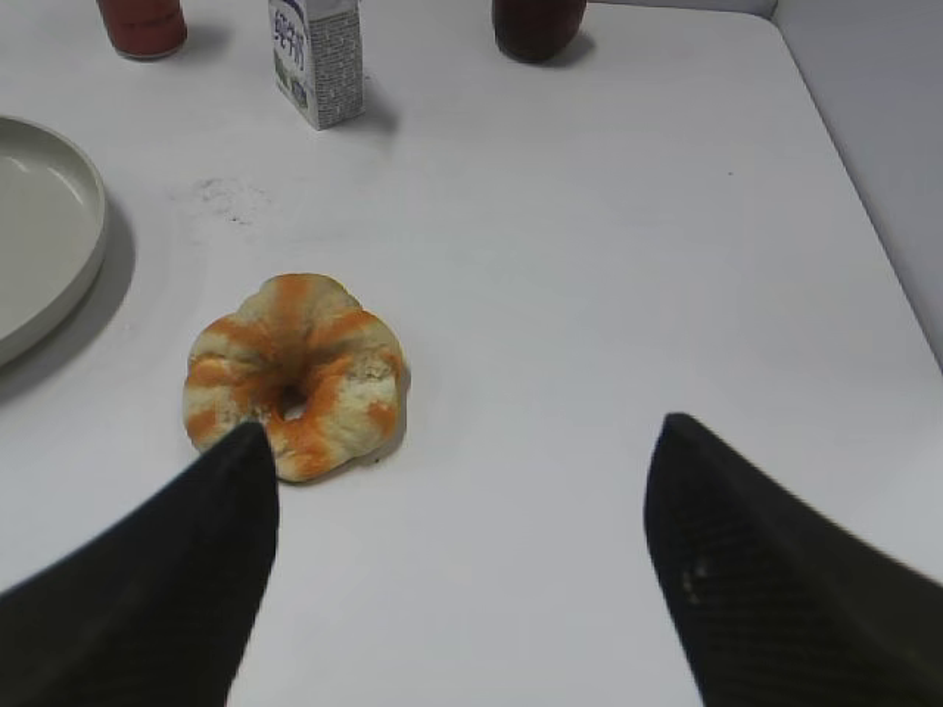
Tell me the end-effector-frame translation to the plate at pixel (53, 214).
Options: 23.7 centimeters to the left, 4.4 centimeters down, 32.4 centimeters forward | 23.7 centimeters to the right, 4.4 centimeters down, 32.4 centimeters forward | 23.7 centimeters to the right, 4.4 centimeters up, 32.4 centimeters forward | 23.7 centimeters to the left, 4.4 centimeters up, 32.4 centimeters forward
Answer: 23.7 centimeters to the left, 4.4 centimeters down, 32.4 centimeters forward
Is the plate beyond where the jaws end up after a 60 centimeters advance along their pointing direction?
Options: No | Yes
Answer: No
